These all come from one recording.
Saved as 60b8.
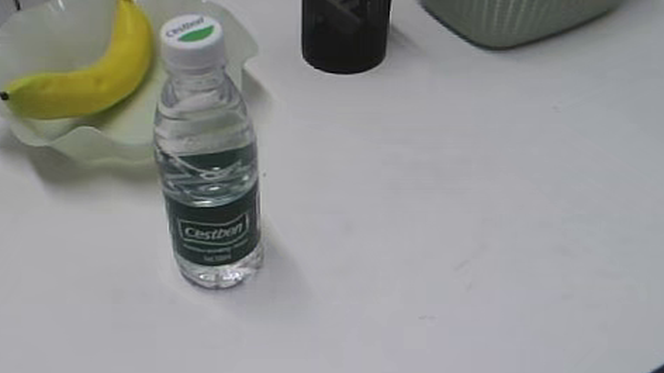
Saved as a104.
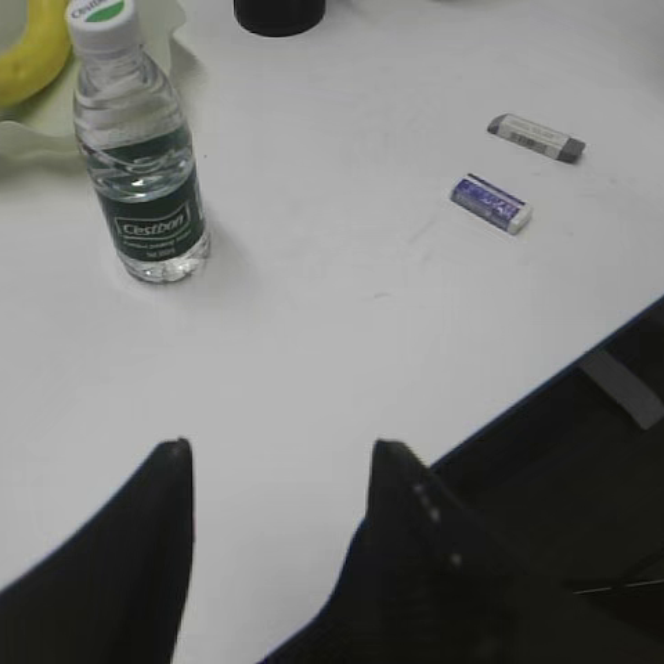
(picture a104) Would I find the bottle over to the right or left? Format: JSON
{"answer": "left"}
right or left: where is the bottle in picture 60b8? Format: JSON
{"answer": "left"}
